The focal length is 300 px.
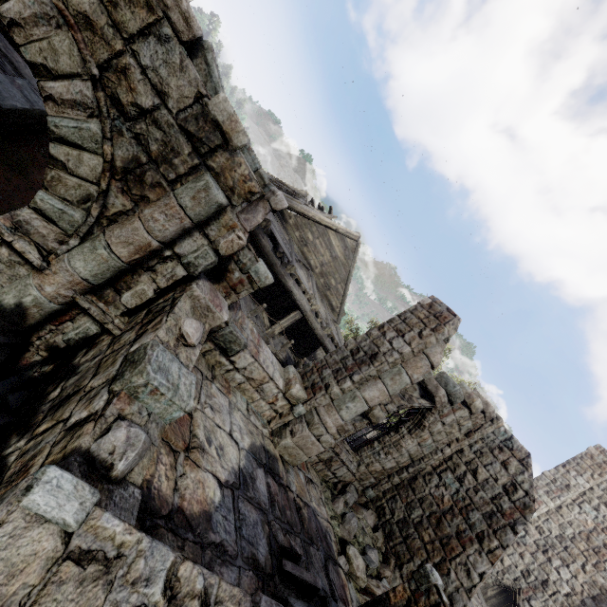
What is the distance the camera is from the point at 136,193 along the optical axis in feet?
12.2

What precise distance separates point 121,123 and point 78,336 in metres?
2.88

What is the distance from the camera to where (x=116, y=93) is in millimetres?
3236

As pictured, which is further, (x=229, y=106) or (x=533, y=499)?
(x=533, y=499)

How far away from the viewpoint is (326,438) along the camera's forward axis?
7457 millimetres

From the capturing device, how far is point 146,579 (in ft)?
5.62

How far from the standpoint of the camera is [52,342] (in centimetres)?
435

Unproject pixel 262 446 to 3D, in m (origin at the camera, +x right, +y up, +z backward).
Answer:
(-0.90, -3.12, -6.62)

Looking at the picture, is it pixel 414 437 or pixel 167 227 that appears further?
pixel 414 437

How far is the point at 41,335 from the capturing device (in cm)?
426

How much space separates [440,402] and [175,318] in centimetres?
817

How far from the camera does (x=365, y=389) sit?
748 cm

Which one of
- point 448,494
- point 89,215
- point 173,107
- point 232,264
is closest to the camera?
point 173,107

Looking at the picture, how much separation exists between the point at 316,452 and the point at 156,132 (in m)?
7.31

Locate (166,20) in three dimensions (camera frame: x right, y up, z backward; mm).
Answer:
(-1384, 2859, -3064)

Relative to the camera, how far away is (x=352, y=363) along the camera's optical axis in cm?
782

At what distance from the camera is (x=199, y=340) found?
427 cm

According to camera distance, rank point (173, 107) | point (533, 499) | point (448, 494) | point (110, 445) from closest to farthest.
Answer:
1. point (110, 445)
2. point (173, 107)
3. point (533, 499)
4. point (448, 494)

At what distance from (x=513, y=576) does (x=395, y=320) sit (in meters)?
15.8

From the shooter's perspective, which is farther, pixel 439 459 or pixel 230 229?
pixel 439 459

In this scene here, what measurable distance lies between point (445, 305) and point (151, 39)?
299 inches

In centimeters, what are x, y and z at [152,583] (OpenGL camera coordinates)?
(-86, -159, -172)

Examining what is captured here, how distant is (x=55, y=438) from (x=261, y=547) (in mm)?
3437
